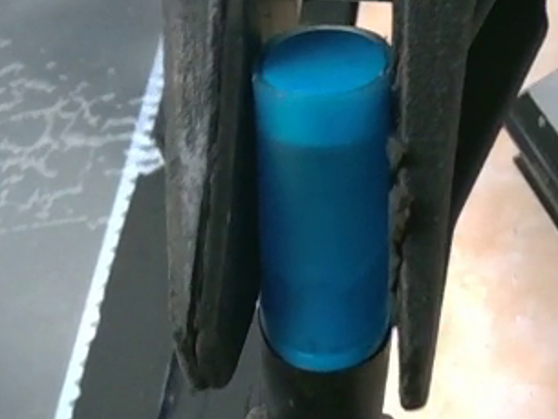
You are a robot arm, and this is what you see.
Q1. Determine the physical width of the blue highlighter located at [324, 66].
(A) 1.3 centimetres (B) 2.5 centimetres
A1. (A) 1.3 centimetres

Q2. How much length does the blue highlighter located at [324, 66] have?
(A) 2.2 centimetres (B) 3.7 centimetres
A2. (B) 3.7 centimetres

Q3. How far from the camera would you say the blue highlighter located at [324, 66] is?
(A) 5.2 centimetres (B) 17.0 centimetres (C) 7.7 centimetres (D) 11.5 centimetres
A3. (C) 7.7 centimetres

